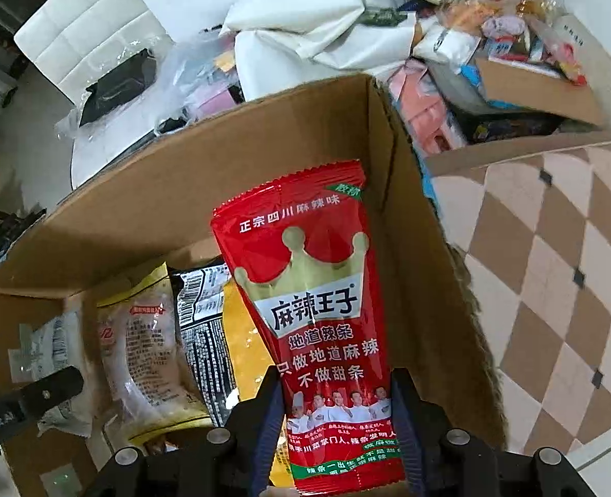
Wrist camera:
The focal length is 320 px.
depth at the chequered tablecloth seen at (596, 280): 17 centimeters
the spot at pixel (340, 59)–the chequered tablecloth seen at (596, 280) distance: 63 centimeters
the spot at pixel (493, 453) ↔ the red snack packet seen at (308, 280) distance: 8 centimeters
nearer of the red snack packet seen at (308, 280) and the spot at pixel (171, 73): the red snack packet seen at (308, 280)
the spot at pixel (493, 453) z distance from camera: 6 centimeters
distance from the spot at pixel (354, 325) to the spot at pixel (554, 277): 18 centimeters
camera proximity the spot at pixel (340, 59) vs the spot at pixel (586, 337): the spot at pixel (586, 337)
the spot at pixel (354, 325) z-depth: 11 centimeters
